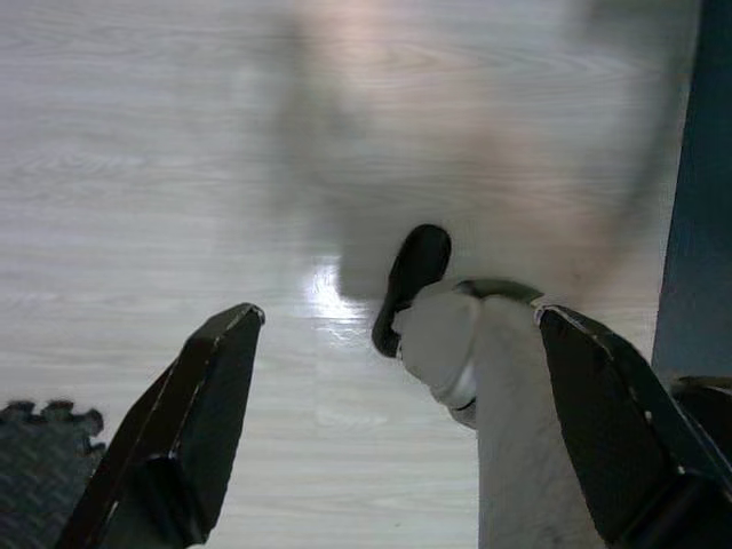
**Question:** Would you say the spot at column 360, row 528 is behind the spot at column 152, row 501, depth-wise, from the camera's view? Return a boolean.
**Answer:** true

**Question:** What distance is the spot at column 475, row 228 from the camera at (m)? Leave out the unit.
**Answer:** 0.654

**Question:** Tell me the distance from the camera to the pale wood floor at column 172, row 172. In m, please. Leave out the unit.
**Answer:** 0.622

**Question:** how far is it the pale wood floor at column 172, row 172 to the spot at column 152, row 501
In m, please. Leave out the unit.
**Answer:** 0.621

**Question:** What depth would a depth sensor at the camera report for the spot at column 350, row 490 (m)? Leave out the unit.
**Answer:** 0.703

